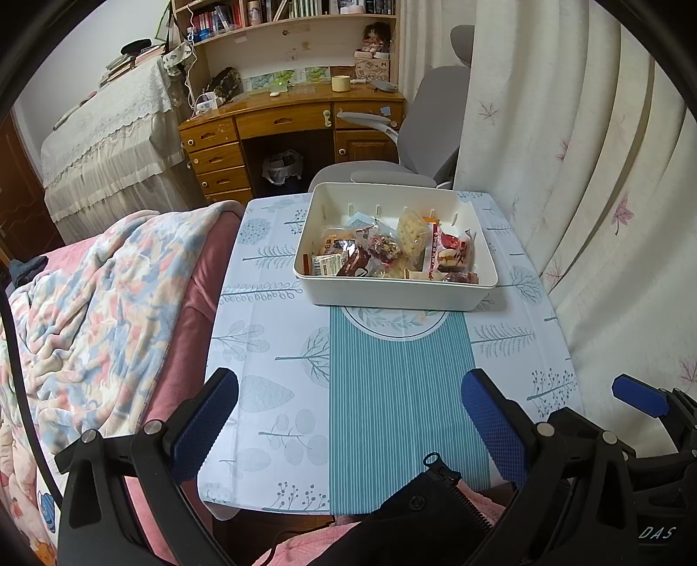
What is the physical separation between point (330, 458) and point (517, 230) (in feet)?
2.043

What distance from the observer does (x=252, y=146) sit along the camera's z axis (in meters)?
1.326

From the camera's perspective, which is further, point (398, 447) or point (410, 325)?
point (410, 325)

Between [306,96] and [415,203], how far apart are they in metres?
1.008

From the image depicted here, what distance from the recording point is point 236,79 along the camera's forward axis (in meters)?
1.191

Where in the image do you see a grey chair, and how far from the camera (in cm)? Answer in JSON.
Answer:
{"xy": [417, 130], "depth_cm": 83.7}

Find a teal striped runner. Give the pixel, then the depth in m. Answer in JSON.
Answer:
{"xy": [401, 392], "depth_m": 0.371}

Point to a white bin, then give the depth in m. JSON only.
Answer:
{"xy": [392, 294], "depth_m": 0.405}

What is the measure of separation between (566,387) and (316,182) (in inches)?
41.79

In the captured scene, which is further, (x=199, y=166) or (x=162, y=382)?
(x=199, y=166)

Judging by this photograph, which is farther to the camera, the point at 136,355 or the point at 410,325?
the point at 136,355

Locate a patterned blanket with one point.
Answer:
(87, 314)

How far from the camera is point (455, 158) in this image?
65.5 centimetres

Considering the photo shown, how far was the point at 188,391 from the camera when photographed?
1.798 feet

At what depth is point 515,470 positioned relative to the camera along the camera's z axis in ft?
0.200

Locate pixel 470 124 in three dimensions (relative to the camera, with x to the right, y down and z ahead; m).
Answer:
(0.309, -0.427, 0.520)

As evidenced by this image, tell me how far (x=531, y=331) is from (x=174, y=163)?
5.734ft

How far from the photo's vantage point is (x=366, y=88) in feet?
3.664

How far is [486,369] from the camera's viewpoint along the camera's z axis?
0.382m

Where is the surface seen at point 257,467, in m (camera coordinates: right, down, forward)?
(-0.126, 0.243, 0.309)

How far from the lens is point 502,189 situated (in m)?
0.586
